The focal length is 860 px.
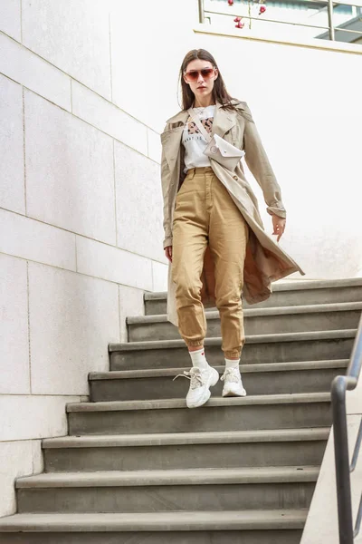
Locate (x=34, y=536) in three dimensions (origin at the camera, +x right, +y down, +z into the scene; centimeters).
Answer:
(-66, 120, 389)

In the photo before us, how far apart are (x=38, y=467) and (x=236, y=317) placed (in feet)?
4.26

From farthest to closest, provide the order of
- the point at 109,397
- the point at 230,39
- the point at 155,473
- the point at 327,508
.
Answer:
the point at 230,39, the point at 109,397, the point at 155,473, the point at 327,508

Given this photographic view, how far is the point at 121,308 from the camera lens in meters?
5.62

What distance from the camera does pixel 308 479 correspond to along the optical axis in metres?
3.81

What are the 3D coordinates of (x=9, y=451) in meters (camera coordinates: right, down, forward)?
(-0.84, 0.88, 4.21)

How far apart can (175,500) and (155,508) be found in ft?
0.36

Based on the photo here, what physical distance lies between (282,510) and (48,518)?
3.61 ft

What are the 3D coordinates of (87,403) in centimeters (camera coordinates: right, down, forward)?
(-52, 73, 476)

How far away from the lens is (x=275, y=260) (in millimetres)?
4742

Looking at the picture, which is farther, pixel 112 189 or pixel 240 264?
pixel 112 189

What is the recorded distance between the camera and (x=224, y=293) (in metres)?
4.45

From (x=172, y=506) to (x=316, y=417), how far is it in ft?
2.83

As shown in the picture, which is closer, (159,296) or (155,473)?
(155,473)

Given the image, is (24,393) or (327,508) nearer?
(327,508)

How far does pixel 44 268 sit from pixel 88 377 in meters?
0.77

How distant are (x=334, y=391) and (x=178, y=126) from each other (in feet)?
7.77

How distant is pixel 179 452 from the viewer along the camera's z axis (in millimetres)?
4230

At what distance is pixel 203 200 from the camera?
459 centimetres

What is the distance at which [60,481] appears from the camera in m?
4.15

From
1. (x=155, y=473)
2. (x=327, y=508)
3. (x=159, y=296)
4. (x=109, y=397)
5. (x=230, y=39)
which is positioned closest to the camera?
(x=327, y=508)

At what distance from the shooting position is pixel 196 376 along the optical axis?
14.5 ft

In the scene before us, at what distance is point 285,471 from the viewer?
3879 millimetres
